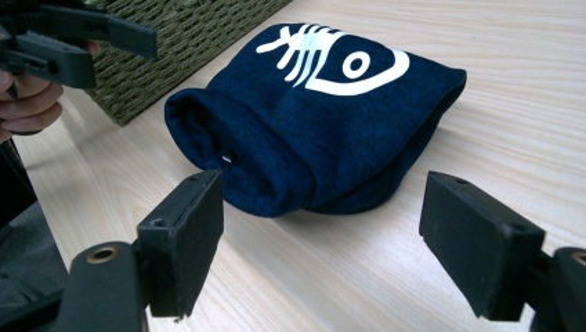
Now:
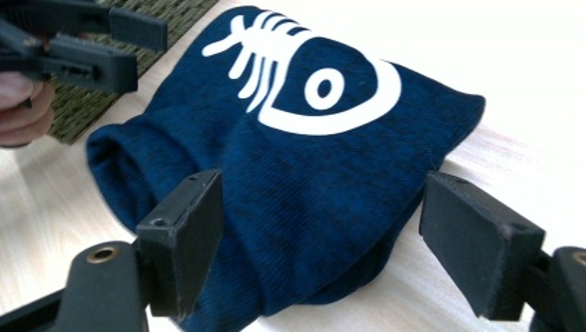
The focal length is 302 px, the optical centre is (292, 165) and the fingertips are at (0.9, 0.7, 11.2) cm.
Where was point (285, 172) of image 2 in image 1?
[328, 114]
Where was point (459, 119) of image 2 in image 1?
[449, 77]
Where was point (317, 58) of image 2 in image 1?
[351, 46]
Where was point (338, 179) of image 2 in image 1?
[365, 120]
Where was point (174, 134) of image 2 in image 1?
[238, 98]
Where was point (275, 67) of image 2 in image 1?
[319, 53]
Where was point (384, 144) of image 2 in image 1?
[399, 95]
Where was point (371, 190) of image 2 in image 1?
[390, 121]
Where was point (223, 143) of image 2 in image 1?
[276, 104]
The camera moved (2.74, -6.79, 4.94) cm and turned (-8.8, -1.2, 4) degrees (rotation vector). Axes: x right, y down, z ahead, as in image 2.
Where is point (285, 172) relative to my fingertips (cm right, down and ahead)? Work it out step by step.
In image 1: (328, 114)
Lens distortion: small
Corrected for the turn = (328, 114) rotated by (8.8, 1.2, -4) degrees = (331, 62)
Disparity in y = 62 - 172 = -110 px
Pixels from centre = 62 - 165 = -103 px
Depth = (focal length * move down - pixels from centre * move ahead) / disparity = (302 * (-6.79) - (-103) * 4.94) / (-110) = (-2050.58 - (-508.82)) / (-110) = -1541.76 / (-110) = 14.0 cm
Right of the camera = (x - centre x) * depth / focal length = (285 - 292) * 14.0 / 302 = -0.3 cm
Down from the camera = (y - centre y) * depth / focal length = (172 - 165) * 14.0 / 302 = 0.3 cm
From the fingertips = (right, down, depth) - fingertips = (-0.3, 0.3, 14.0) - (0.9, 0.7, 11.2) = (-1.2, -0.4, 2.8) cm
Between the fingers? no
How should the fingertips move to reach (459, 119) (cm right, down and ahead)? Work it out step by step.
In image 1: (449, 77)
Lens distortion: small
Corrected for the turn = (449, 77) rotated by (8.8, 1.2, -4) degrees = (459, 10)
Disparity in y = 10 - 119 = -109 px
Pixels from centre = 10 - 165 = -155 px
Depth = (focal length * move down - pixels from centre * move ahead) / disparity = (302 * (-6.79) - (-155) * 4.94) / (-109) = (-2050.58 - (-765.7)) / (-109) = -1284.88 / (-109) = 11.8 cm
Right of the camera = (x - centre x) * depth / focal length = (459 - 292) * 11.8 / 302 = 6.5 cm
Down from the camera = (y - centre y) * depth / focal length = (119 - 165) * 11.8 / 302 = -1.8 cm
From the fingertips = (right, down, depth) - fingertips = (6.5, -1.8, 11.8) - (0.9, 0.7, 11.2) = (5.6, -2.5, 0.6) cm
Between the fingers? no
